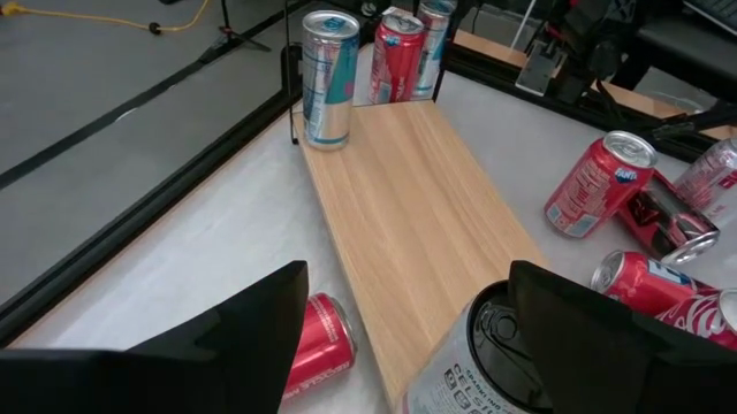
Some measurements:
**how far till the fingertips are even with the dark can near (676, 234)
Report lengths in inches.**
11.0

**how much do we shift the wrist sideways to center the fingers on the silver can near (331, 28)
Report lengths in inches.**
left: 1.9

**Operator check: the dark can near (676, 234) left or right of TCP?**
right

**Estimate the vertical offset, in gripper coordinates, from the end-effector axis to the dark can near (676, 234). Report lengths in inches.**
down: 4.2

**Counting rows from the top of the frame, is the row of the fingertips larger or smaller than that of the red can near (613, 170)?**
larger

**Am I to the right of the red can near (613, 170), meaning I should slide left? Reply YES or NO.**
NO

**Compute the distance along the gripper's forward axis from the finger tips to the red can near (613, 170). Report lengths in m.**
0.265

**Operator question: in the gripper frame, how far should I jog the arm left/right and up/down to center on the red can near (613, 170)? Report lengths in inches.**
right: 9.1 and down: 1.3

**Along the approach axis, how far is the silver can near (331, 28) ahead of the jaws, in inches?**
10.8

